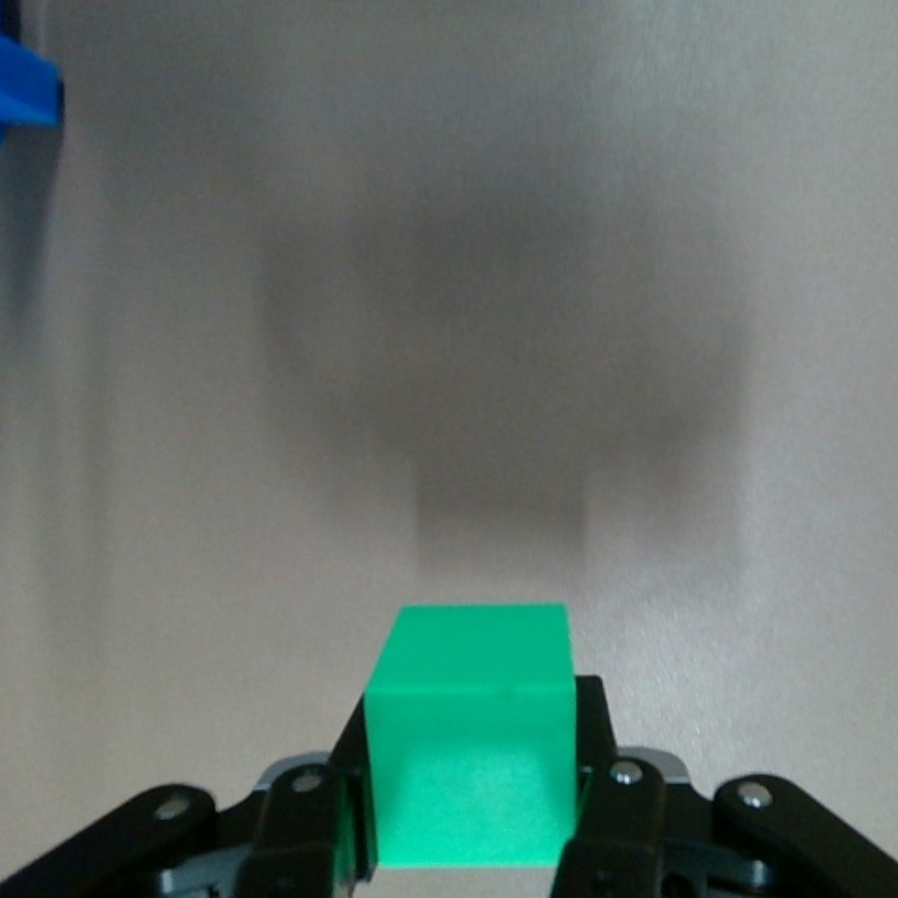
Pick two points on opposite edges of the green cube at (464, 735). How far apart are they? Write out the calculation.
Physical span: about 3.4 cm
Opposite edges: (369, 737), (575, 734)
Apparent span = sqrt((575 - 369)^2 + (737 - 734)^2) = 206 px
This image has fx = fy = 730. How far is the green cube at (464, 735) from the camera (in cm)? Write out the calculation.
Distance = focal length * physical span / apparent span = 730 * 3.4 / 206 = 12.0 cm
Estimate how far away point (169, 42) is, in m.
0.21
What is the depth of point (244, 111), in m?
0.21
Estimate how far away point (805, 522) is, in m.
0.21
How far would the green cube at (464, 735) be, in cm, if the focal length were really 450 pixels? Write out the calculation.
Distance = focal length * physical span / apparent span = 450 * 3.4 / 206 = 7.4 cm
